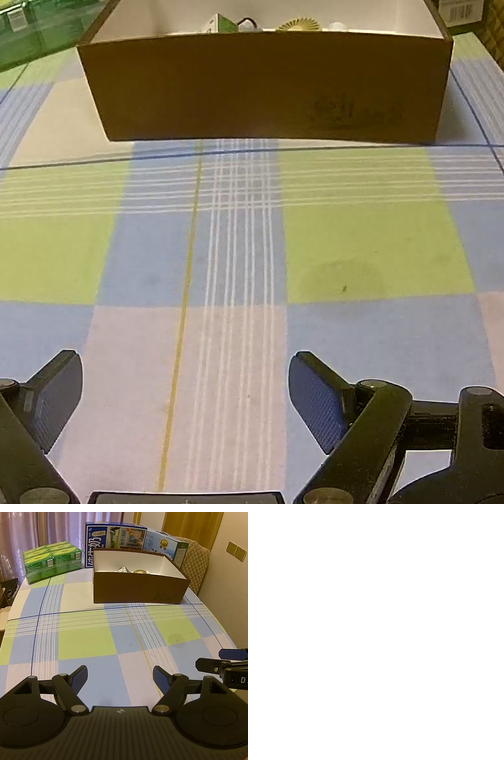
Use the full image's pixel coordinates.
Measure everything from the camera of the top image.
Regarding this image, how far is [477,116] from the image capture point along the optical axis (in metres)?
0.483

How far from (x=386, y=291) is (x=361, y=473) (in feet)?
0.982

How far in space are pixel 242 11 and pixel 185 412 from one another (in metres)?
0.521

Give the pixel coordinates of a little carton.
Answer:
[223, 25]

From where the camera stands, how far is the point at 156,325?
0.347 meters

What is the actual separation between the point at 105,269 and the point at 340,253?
19.0cm

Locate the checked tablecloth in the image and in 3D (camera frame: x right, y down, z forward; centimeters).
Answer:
(220, 250), at (-2.5, -0.1, 39.0)

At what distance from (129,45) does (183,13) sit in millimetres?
253

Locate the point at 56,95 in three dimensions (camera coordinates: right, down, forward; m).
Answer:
(-0.247, -0.204, 0.565)

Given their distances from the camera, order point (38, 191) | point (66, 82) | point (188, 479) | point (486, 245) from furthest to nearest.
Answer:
1. point (66, 82)
2. point (38, 191)
3. point (486, 245)
4. point (188, 479)

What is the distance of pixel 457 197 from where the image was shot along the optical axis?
0.411m

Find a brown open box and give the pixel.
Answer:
[272,88]

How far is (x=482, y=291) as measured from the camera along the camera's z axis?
1.135 feet

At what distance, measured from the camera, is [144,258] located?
39.0cm

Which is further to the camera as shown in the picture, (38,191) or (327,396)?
(38,191)

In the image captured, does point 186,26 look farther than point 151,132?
Yes

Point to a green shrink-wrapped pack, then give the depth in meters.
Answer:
(32, 11), 0.572 meters

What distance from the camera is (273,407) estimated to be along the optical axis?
0.303 metres

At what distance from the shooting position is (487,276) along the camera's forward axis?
355 millimetres

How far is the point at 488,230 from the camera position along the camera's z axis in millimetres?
385

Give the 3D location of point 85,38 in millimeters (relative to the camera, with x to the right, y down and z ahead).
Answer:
(-156, -206, 414)

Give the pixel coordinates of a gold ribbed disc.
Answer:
(299,25)
